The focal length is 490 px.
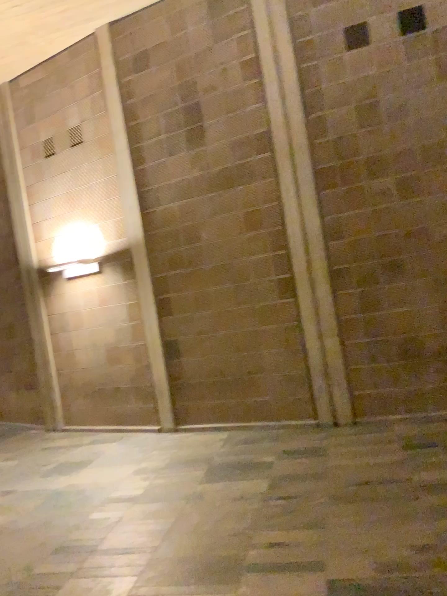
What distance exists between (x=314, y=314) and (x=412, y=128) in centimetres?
199

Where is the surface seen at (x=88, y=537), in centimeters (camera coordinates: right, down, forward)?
(-91, 167, 335)

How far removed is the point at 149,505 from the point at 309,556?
1.47 metres

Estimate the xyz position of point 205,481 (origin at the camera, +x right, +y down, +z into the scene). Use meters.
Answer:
(-0.14, 1.55, 4.01)

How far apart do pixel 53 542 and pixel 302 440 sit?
92.3 inches

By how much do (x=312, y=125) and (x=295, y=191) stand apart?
67 centimetres

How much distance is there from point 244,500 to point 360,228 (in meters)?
2.75

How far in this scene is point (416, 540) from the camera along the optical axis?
2.69 metres

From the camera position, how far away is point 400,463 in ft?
12.3

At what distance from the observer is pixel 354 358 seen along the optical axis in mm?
4918

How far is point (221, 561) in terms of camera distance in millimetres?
2787

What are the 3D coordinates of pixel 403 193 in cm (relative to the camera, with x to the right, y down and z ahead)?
(172, -94, 471)

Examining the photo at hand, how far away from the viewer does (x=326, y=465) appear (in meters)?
3.96

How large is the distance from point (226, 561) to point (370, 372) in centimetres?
264

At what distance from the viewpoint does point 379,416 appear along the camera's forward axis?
16.0 feet

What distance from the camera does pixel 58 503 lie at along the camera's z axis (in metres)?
4.06

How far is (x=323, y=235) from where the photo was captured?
16.1 ft

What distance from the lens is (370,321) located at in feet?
15.9
